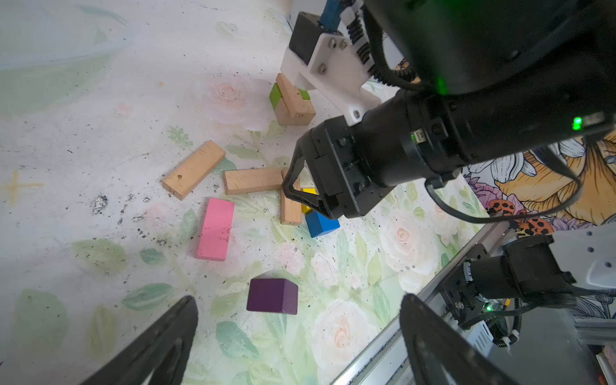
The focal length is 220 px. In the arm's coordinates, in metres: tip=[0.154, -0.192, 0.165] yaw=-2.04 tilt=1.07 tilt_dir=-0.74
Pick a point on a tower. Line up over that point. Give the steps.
Tower: at (292, 103)
Spot straight below the gripper: (229, 319)
Offset right in the picture: about 0.042 m
Offset up in the picture: about 0.264 m
Picture right, in the arm's axes = (cos(yaw), sin(yaw)) = (cos(-2.04), sin(-2.04)) = (-0.452, -0.892)
Picture up, in the arm's axes = (-sin(yaw), cos(yaw)) = (0.892, -0.452)
Move = offset right * picture right + offset up * picture up = 0.042 * (-0.452, -0.892) + 0.264 * (0.892, -0.452) = (0.217, -0.157) m
Target = tip + move = (0.154, -0.192) + (0.217, -0.157) = (0.371, -0.349) m
Length of the move = sqrt(0.217^2 + (-0.157)^2) = 0.268 m
Lined up already (within 0.02 m)? 0.268 >= 0.02, so no
